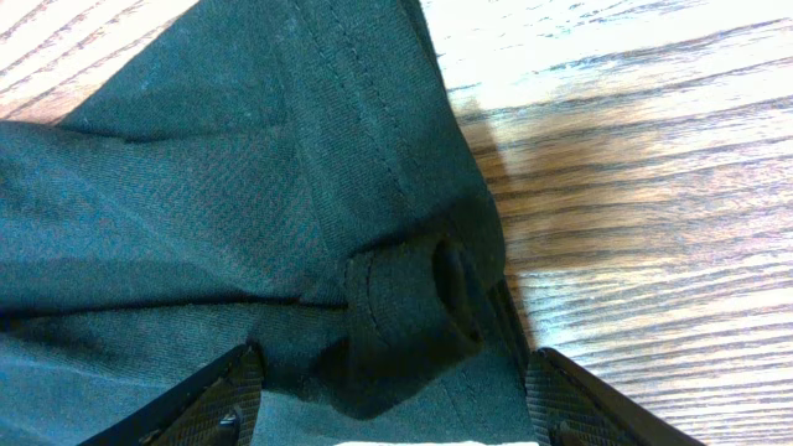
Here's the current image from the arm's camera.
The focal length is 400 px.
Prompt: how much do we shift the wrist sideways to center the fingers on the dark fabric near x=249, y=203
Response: Left: 4.3cm.

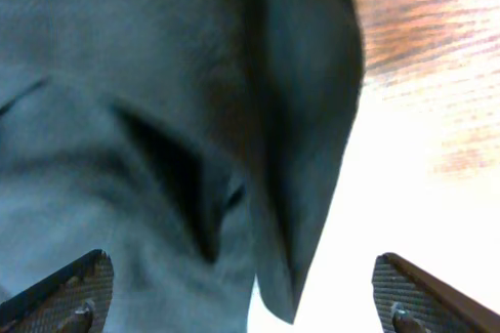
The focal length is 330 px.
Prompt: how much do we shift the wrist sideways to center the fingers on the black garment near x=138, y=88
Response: Left: 4.5cm.

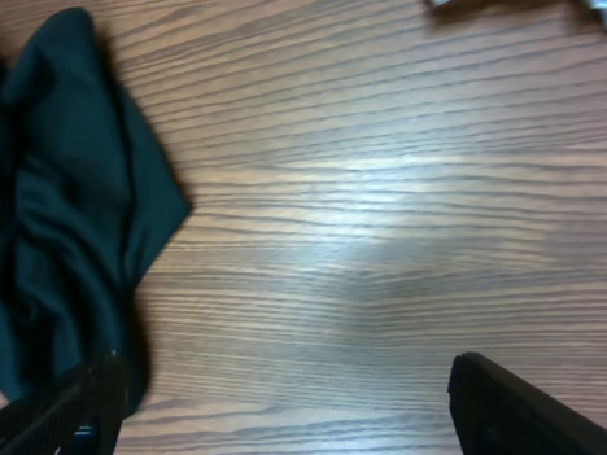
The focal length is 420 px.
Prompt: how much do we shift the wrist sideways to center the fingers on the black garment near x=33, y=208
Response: Left: 17.0cm.

